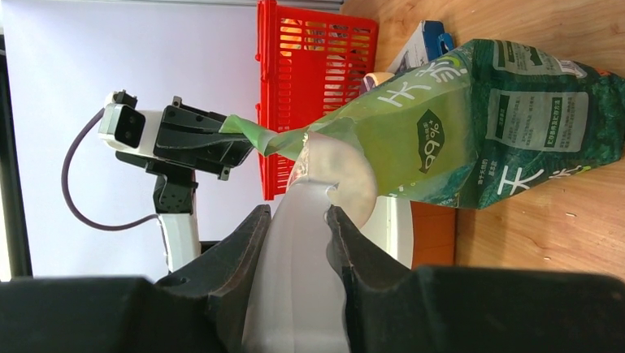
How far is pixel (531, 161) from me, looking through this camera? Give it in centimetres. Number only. 28.8
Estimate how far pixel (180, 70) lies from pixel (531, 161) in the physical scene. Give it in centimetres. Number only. 96.6
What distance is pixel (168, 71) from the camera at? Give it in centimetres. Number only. 100.1
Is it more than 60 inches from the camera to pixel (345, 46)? No.
